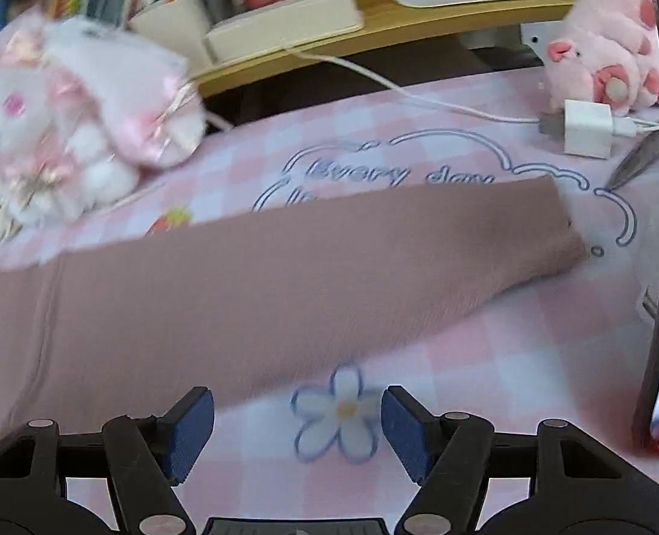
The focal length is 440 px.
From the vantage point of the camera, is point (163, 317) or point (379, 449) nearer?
point (379, 449)

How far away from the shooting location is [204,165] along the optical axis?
0.32 metres

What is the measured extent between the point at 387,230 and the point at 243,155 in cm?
14.7

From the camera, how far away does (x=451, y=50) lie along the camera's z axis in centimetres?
46.6

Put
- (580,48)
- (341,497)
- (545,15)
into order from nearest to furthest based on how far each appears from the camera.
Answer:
1. (341,497)
2. (580,48)
3. (545,15)

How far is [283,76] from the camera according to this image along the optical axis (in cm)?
37.4

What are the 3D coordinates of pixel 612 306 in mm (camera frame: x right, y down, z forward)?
(121, 15, 164)

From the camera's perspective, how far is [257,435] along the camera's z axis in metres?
0.17

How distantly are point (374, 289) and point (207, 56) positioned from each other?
0.27 metres

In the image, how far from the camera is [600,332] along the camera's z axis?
15.9 centimetres

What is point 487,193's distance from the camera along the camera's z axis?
21.0 centimetres

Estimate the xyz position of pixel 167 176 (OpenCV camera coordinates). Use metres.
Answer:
(-0.123, -0.071, 0.326)

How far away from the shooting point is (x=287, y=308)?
0.673 feet

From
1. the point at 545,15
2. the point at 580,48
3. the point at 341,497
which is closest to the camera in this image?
the point at 341,497

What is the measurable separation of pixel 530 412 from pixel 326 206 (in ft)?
0.47

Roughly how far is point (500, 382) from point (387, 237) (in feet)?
0.28

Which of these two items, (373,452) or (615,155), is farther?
(615,155)

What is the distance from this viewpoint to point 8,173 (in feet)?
1.00

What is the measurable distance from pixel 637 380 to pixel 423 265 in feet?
0.35

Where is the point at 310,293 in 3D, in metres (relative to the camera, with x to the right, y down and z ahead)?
(-0.009, 0.012, 0.208)

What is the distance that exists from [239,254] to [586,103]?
214mm

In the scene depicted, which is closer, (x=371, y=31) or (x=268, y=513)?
(x=268, y=513)

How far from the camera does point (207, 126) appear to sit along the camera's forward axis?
32.9cm
